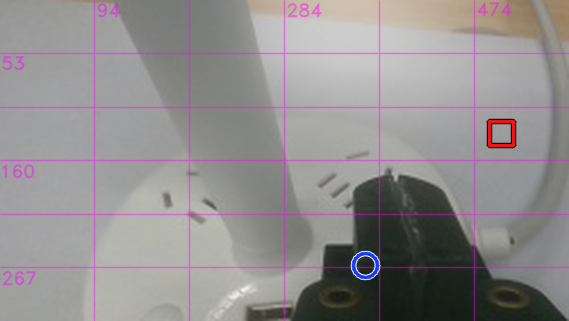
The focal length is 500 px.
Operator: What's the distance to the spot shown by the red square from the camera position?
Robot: approx. 204 mm
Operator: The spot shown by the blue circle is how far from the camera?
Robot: approx. 77 mm
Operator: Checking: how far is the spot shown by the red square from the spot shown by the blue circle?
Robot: approx. 153 mm
